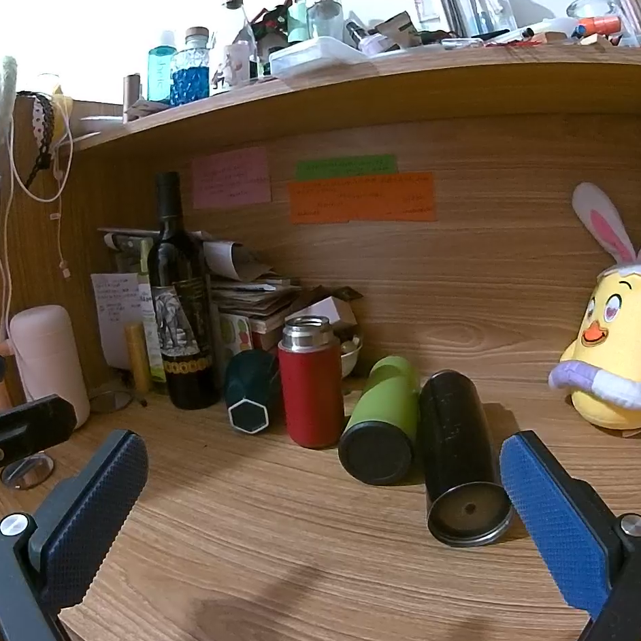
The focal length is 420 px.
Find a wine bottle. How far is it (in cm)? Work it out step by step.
Location: (177, 263)
Edge pixels: (152, 294), (207, 287)
Span in the image = sqrt((207 - 152)**2 + (294 - 287)**2) = 55 px
True span ~ 6.9 cm
Distance from the camera = focal length * true span / span in the image = 420 * 6.9 / 55 = 52.7 cm
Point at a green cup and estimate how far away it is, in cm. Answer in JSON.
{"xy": [381, 432], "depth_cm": 34.1}
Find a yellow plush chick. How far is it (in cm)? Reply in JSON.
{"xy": [634, 331], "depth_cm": 32.4}
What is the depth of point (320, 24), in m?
0.406
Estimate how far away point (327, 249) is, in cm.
60.4
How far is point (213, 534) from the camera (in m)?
0.301
